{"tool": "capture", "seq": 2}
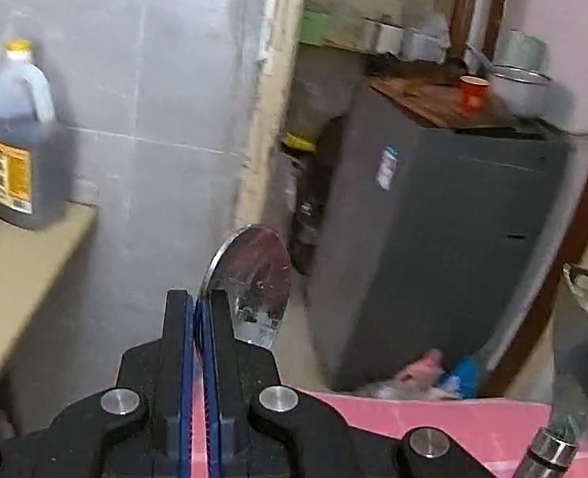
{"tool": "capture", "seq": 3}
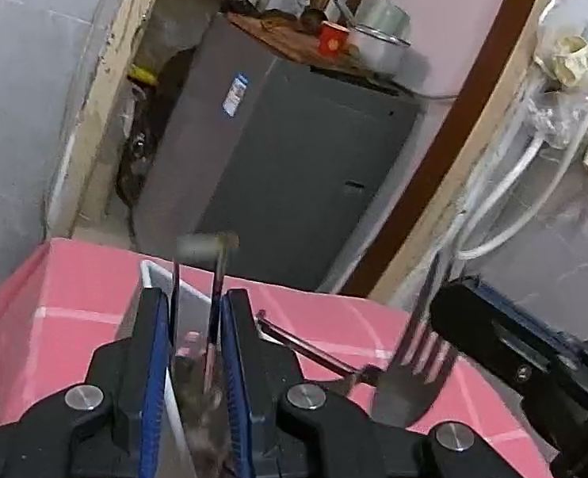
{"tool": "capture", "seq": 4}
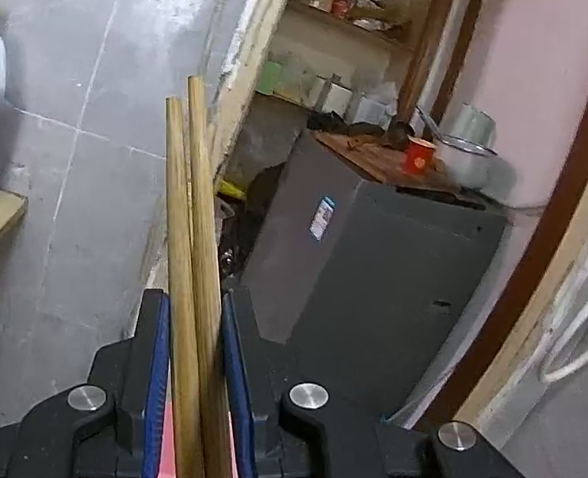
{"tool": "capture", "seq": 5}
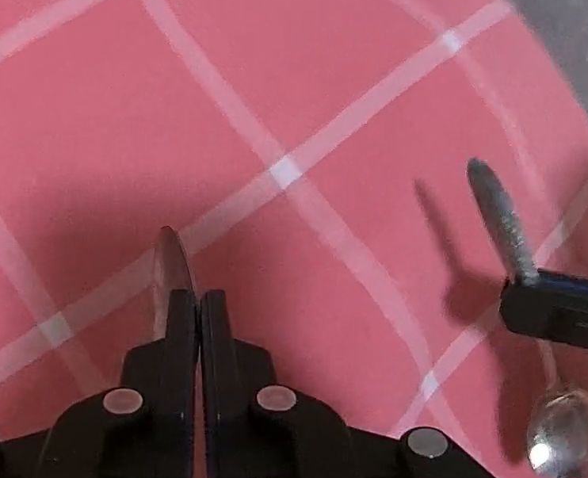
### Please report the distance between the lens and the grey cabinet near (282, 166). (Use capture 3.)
120 cm

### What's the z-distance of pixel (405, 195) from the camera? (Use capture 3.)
107 cm

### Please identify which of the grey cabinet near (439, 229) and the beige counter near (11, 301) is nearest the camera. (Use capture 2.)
the beige counter

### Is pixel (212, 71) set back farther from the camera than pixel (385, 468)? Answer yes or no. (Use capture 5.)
yes

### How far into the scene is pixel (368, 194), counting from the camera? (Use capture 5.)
19 cm

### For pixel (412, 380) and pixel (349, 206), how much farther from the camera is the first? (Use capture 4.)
29 cm

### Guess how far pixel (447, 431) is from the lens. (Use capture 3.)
8 cm

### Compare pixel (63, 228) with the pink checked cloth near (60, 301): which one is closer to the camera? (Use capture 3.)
the pink checked cloth near (60, 301)

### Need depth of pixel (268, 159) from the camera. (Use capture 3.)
117 cm

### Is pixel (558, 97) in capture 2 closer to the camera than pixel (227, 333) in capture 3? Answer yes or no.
no

